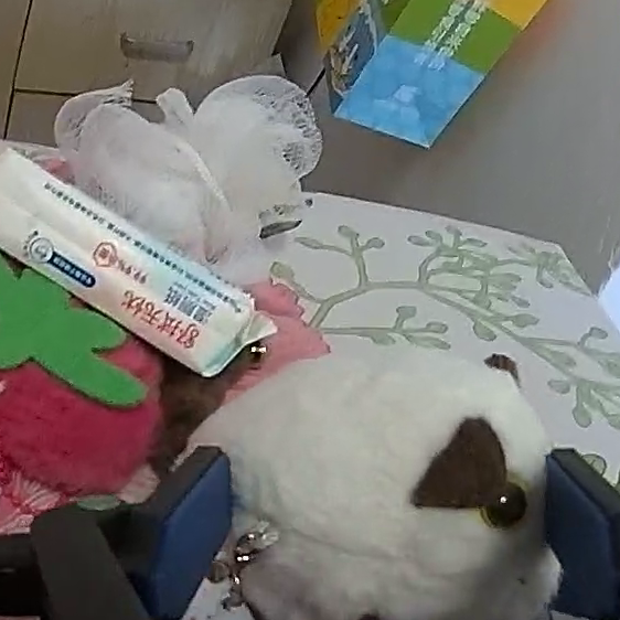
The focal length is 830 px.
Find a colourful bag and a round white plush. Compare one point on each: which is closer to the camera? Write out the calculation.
Colourful bag: pixel (415, 7), depth ≈ 64.5 cm
Round white plush: pixel (329, 450), depth ≈ 13.9 cm
Depths: 13.9 < 64.5
Answer: round white plush
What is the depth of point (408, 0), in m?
0.64
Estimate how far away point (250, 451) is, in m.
0.14
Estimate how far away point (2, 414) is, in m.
0.17
